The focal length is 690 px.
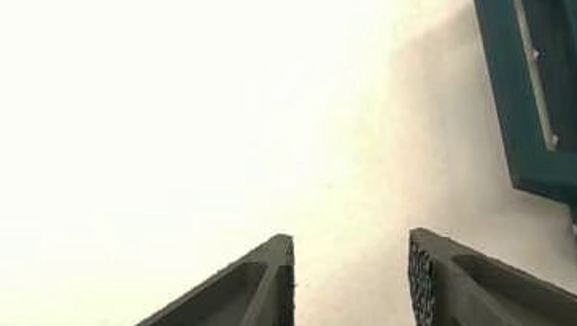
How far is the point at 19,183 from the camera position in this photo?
0.433 m

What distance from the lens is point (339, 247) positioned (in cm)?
39.1

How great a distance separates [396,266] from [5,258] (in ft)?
0.768

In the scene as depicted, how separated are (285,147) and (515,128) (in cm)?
14.8

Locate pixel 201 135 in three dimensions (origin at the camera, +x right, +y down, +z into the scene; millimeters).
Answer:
(-53, -17, 422)

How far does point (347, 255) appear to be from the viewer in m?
0.388

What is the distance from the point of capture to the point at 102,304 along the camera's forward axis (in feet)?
1.326

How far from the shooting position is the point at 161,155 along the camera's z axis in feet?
1.387

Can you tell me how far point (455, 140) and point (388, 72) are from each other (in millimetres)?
58

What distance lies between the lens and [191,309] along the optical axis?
0.101m

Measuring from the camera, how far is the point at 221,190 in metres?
0.410

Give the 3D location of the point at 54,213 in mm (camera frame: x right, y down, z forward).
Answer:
(-142, 31, 424)

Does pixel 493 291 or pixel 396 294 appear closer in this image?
pixel 493 291

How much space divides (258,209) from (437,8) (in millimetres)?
164

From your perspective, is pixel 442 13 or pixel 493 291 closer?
pixel 493 291

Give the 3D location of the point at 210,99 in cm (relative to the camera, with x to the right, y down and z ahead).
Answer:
(-4.8, -4.0, 42.7)

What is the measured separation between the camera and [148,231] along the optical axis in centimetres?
41.1

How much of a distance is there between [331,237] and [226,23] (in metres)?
0.154

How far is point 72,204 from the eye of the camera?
42.4cm

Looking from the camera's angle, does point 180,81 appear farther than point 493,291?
Yes

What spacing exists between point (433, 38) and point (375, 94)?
1.95 inches

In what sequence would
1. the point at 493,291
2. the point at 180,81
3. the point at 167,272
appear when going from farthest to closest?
1. the point at 180,81
2. the point at 167,272
3. the point at 493,291

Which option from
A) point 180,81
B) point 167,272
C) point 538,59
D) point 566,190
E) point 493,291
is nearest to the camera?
point 493,291
